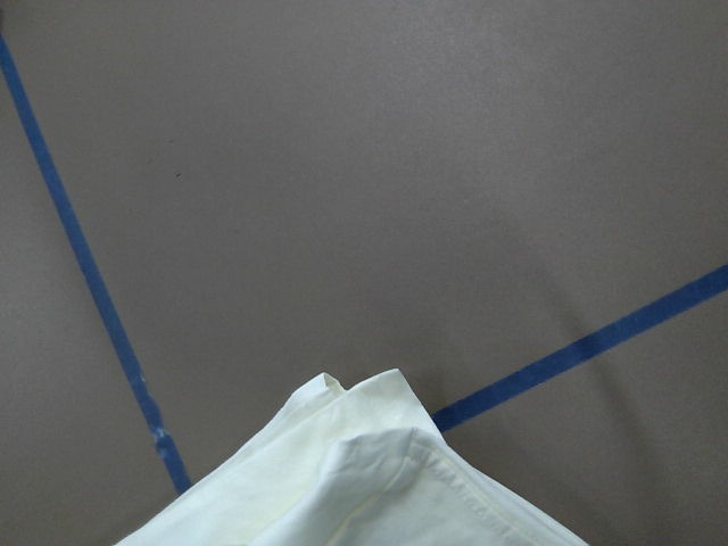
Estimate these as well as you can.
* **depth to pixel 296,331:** 27.7 centimetres
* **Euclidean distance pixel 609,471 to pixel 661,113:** 16.9 centimetres
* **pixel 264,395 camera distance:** 27.7 centimetres
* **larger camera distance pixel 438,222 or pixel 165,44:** Pixel 165,44
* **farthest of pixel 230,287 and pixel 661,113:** Pixel 230,287
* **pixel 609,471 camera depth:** 23.8 centimetres
